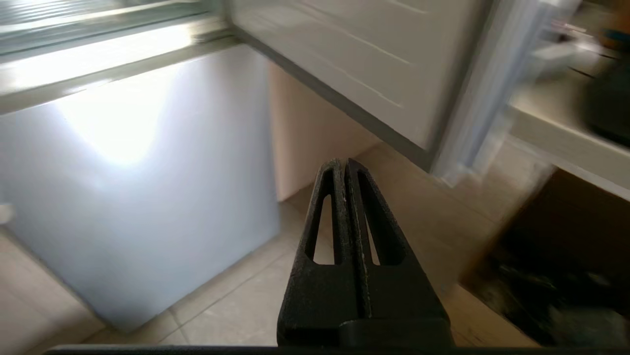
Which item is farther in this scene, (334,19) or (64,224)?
(64,224)

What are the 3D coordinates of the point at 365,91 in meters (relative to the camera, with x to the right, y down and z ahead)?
(0.073, -0.124, 0.491)

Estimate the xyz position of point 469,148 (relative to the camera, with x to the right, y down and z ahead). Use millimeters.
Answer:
(192, -31, 404)

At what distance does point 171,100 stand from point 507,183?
151.6 centimetres

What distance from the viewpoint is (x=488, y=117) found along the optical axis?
1.241 feet

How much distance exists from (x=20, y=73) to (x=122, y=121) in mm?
164

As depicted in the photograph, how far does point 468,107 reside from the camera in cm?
36.3

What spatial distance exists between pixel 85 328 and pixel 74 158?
664 millimetres

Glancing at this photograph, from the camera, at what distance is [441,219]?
4.557 ft

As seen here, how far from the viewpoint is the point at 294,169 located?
4.139 feet

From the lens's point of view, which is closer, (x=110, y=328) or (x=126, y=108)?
(x=126, y=108)

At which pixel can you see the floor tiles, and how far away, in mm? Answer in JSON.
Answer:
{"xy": [236, 315], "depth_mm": 1074}

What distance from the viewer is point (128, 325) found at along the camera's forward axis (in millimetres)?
986

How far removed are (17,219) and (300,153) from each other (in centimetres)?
82.2

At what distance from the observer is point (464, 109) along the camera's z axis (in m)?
0.367

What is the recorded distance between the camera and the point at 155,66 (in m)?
0.638

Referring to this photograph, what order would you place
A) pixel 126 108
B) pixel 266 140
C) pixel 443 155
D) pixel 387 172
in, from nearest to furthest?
pixel 443 155
pixel 126 108
pixel 266 140
pixel 387 172

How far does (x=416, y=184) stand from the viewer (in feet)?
5.001
